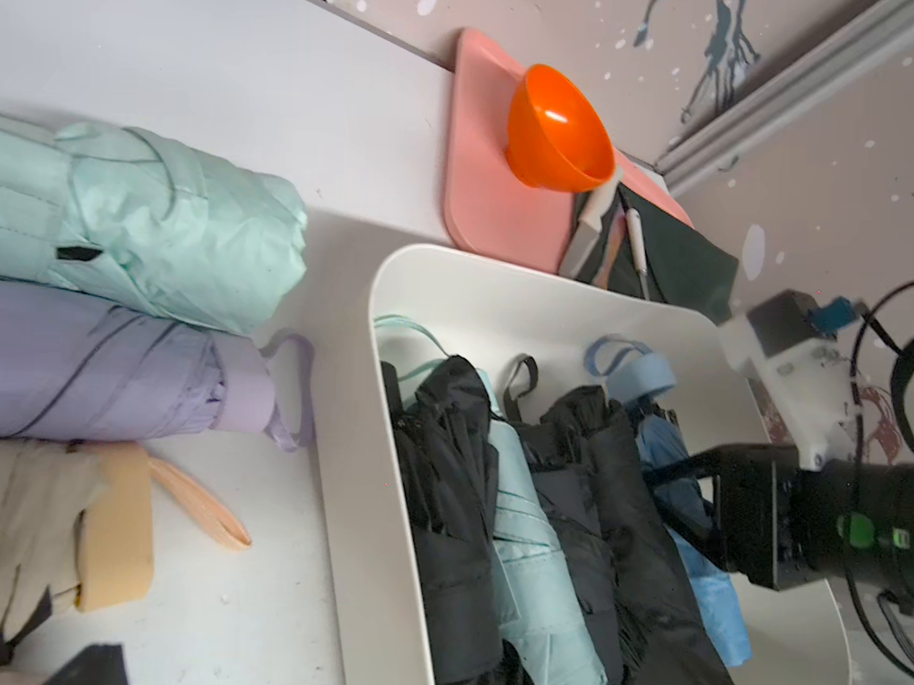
From the camera's view, does the blue umbrella seen at (710, 605) add to the count of things on the gripper's left side?

No.

Suppose a camera move to centre the blue umbrella seen at (710, 605) is too small. Which side of centre will the blue umbrella seen at (710, 605) still be on, right or left?

Right.

